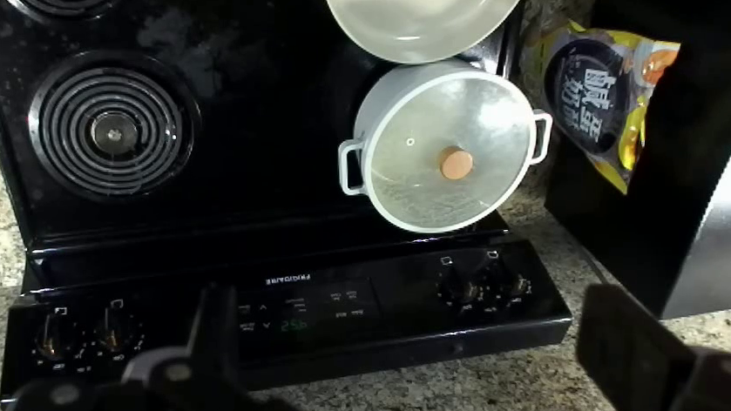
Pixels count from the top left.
Set the gripper width for the white lidded two-handled pot: how wide is it? It may not be in the frame, in which case answer "none".
Approx. 24.4 centimeters.
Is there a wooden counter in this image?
No.
need width of the can
It may not be in the frame, in which case answer "none".
none
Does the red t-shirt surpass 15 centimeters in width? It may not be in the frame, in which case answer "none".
none
